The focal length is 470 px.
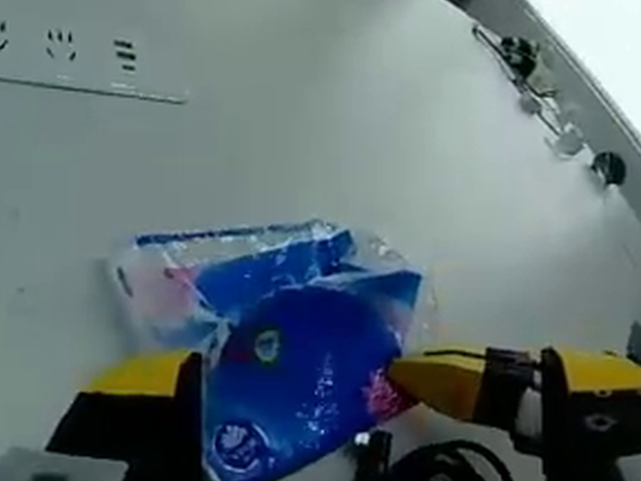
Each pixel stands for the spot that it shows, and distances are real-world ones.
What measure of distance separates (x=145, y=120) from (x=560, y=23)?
91.34 inches

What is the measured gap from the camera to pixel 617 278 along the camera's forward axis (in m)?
0.684

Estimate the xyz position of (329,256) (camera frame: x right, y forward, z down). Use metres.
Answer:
(0.004, 0.232, 0.008)

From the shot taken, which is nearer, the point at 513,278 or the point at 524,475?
the point at 524,475

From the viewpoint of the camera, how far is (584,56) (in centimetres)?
185.8

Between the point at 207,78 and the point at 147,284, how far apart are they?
15.9 cm

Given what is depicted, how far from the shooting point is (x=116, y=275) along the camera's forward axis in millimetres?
173

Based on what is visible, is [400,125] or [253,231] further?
[400,125]

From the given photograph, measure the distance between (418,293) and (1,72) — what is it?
236mm

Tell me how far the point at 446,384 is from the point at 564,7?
235.2 cm

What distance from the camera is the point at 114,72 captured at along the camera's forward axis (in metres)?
0.228

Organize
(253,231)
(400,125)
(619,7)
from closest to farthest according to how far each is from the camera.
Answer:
(253,231)
(400,125)
(619,7)

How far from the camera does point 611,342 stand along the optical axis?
49.0 cm

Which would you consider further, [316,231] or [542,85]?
[542,85]

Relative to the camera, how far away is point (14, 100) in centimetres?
17.5

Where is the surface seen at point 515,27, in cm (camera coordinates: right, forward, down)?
(97.0, 200.9, -104.1)

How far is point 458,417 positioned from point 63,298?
166mm

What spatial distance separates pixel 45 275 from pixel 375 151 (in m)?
0.278

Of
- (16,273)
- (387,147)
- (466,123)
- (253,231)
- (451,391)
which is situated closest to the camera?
(16,273)

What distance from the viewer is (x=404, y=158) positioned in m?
0.399

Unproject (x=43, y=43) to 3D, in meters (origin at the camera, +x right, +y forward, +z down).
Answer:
(-0.151, 0.200, -0.095)

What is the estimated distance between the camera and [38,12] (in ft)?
0.676

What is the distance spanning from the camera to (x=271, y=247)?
0.717 ft
